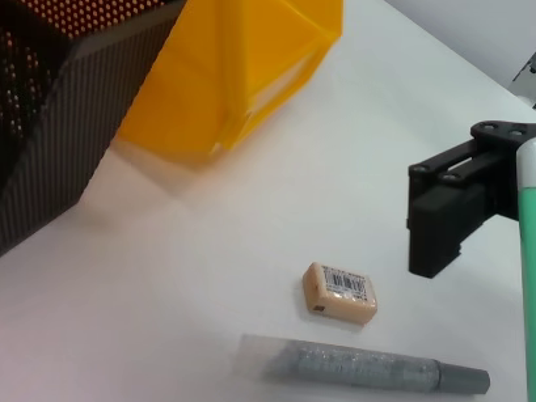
- Checking: how far is the eraser from my camera right now?
- ~36.7cm
- Before I pick it up, is the eraser wider than 6cm? True or false?
- false
- Okay, and how long is the eraser?
- ~3.6cm
